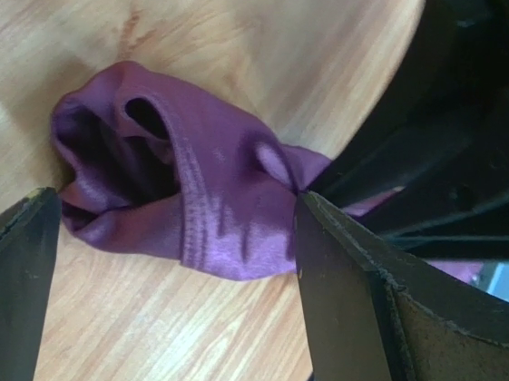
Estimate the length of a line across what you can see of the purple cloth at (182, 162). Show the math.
Actual span ≈ 5.7 cm
Edge pixels: (153, 255), (205, 92)
Span in pixels = √((205 − 153)² + (255 − 92)²) = 171 px
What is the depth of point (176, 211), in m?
0.182
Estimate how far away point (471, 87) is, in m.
0.179
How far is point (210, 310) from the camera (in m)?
0.241
